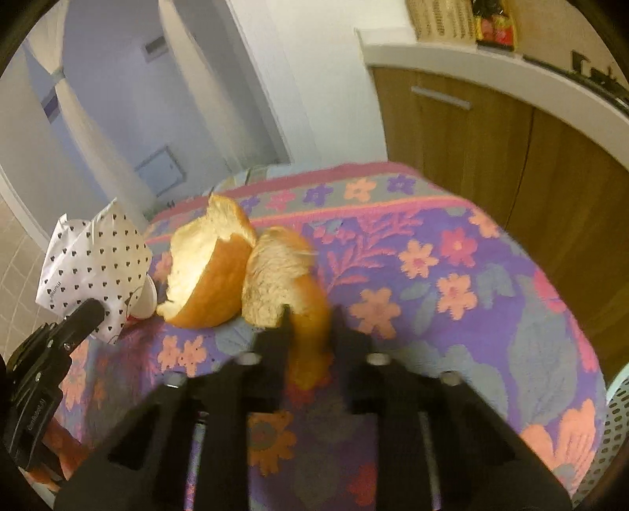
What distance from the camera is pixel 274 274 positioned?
0.125 metres

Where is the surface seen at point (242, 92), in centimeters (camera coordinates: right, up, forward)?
(-23.6, 54.9, 65.5)

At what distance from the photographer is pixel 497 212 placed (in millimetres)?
325

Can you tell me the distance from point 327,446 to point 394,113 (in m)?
0.594

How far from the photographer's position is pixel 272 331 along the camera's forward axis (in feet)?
0.312

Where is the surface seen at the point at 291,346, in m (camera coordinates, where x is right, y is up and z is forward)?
(-0.009, -0.036, 0.090)

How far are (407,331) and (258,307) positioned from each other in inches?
3.20

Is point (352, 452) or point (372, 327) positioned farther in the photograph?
point (372, 327)

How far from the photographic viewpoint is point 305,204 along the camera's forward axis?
213 millimetres

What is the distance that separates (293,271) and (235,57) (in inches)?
32.10

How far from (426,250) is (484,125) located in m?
0.289

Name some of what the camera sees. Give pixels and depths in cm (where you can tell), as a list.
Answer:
- smaller orange peel (291, 275): 12.3 cm
- large orange peel (205, 271): 11.8 cm
- pale perforated bin (617, 424)

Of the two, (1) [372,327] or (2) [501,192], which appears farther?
(2) [501,192]

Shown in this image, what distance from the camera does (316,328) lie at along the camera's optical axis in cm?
10.7

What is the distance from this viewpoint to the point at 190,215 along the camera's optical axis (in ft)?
0.921

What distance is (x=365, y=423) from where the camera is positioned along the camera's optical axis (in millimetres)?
96

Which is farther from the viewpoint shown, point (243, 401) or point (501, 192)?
point (501, 192)

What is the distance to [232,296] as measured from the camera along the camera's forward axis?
0.133 metres
